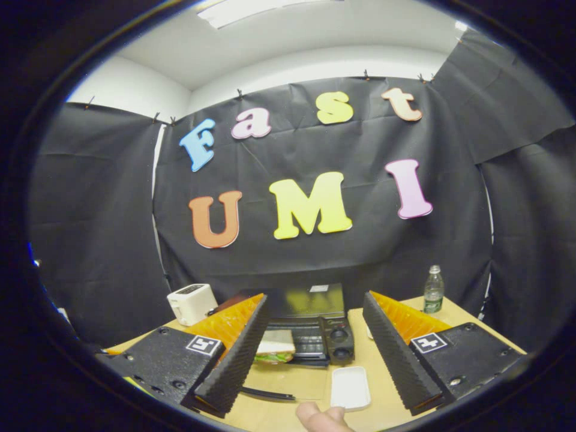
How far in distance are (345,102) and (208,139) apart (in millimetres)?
792

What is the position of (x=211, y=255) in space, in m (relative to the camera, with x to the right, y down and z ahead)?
(-0.381, 0.219, 0.881)

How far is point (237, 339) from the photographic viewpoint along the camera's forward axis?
0.268 ft

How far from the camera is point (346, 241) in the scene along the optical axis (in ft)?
2.583

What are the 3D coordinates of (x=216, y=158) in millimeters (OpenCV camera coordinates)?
(-396, -355, 968)

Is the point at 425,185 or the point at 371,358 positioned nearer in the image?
the point at 371,358

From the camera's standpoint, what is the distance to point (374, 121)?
29.89 inches

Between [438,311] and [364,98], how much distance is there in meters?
1.118

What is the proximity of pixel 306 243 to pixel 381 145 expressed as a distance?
0.614 m

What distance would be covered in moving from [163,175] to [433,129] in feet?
4.937

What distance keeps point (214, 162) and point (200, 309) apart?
827mm

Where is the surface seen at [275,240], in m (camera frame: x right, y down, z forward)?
(-0.057, 0.128, 0.864)

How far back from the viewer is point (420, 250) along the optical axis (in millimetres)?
681

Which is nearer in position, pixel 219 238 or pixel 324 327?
pixel 324 327

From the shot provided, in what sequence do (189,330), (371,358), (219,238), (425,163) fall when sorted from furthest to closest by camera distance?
(219,238) > (425,163) > (371,358) > (189,330)

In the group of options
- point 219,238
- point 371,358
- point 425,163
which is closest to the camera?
point 371,358

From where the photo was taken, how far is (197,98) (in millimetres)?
1176

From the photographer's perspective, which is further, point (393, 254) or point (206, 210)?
point (206, 210)

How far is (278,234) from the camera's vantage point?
86.9 cm

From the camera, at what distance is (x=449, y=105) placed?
59.3cm

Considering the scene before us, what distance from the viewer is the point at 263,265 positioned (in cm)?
85.9

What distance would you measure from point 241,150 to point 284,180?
12.25 inches

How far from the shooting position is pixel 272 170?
89.4 centimetres
